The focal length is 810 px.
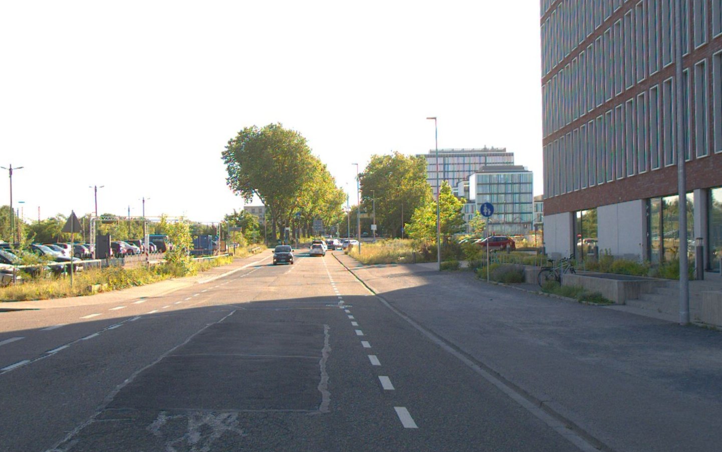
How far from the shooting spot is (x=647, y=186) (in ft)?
104

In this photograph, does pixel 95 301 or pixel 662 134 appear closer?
pixel 95 301

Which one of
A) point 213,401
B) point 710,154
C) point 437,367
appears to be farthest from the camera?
point 710,154

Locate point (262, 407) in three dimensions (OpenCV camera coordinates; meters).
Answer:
(-0.97, 1.70, 7.90)

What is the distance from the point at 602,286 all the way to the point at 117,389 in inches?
665

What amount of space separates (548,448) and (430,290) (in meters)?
25.0

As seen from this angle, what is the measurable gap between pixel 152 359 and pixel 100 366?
76cm

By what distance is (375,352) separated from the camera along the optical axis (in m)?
12.5

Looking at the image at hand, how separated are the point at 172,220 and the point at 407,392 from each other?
42149mm

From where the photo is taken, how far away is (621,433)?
693 centimetres

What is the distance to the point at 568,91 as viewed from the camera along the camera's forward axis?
43.0 metres

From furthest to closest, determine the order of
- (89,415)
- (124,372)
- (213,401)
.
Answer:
(124,372)
(213,401)
(89,415)

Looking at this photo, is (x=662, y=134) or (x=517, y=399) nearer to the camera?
(x=517, y=399)

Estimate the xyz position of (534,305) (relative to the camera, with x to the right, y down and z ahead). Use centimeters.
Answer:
(488, 213, 2288)

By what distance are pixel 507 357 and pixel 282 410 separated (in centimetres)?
490

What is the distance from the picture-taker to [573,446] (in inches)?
260

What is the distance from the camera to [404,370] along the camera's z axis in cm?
1068

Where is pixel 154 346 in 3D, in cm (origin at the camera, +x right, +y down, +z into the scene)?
(-333, 185, 1290)

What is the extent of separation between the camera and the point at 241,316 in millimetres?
18515

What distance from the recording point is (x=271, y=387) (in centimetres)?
881

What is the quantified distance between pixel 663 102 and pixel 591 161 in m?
9.07

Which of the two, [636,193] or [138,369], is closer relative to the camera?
[138,369]

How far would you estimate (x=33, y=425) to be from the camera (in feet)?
23.2
